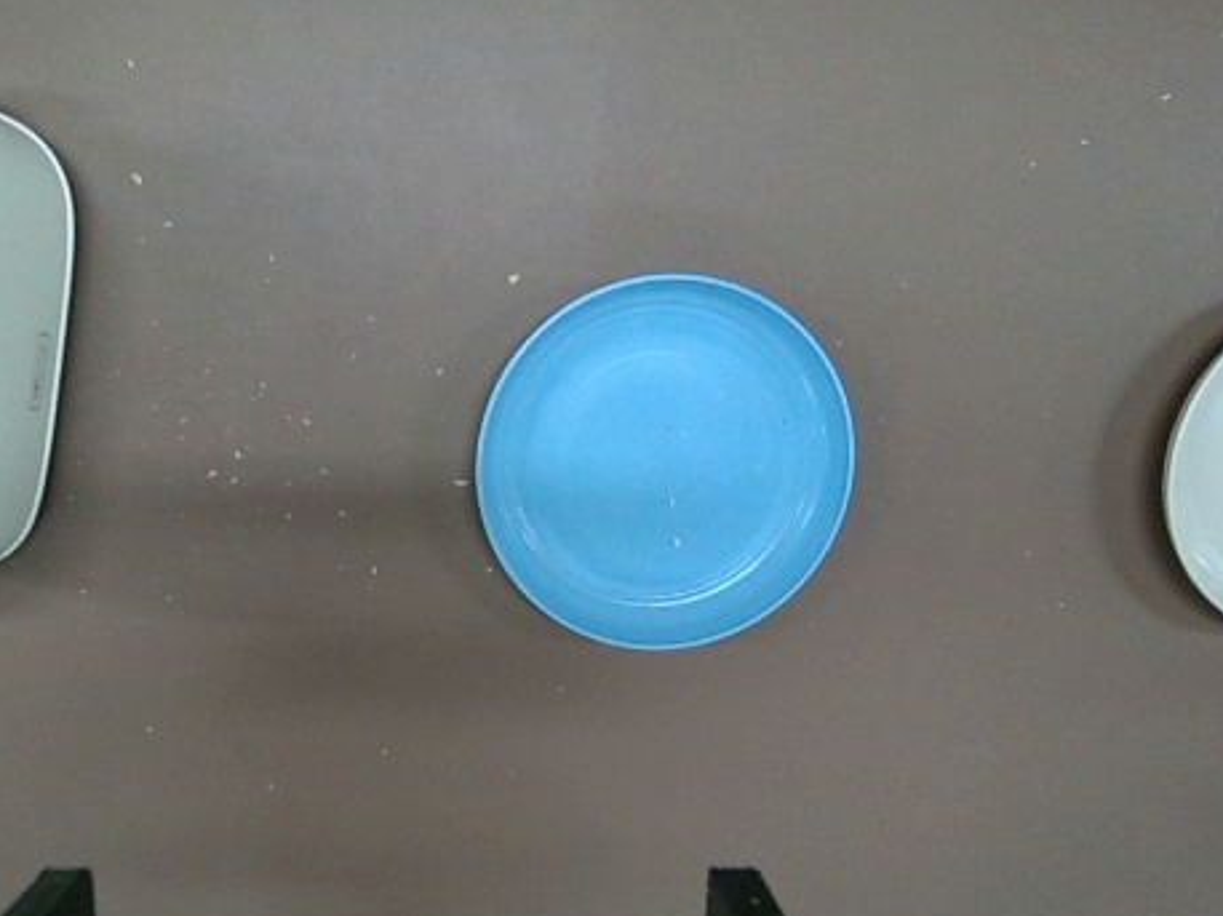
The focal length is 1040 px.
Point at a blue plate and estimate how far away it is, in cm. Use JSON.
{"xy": [666, 433], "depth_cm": 55.0}
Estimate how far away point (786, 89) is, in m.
0.524
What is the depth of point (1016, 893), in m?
0.625
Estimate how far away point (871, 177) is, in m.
0.535
